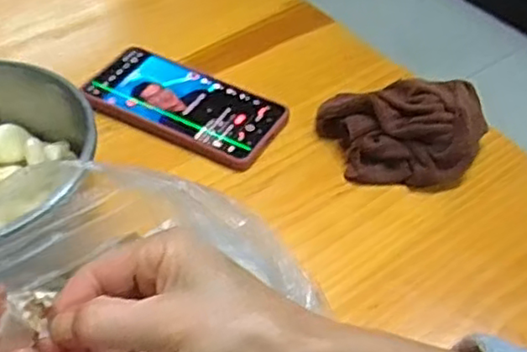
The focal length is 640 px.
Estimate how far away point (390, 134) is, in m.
0.468
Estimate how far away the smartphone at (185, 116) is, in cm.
52.3
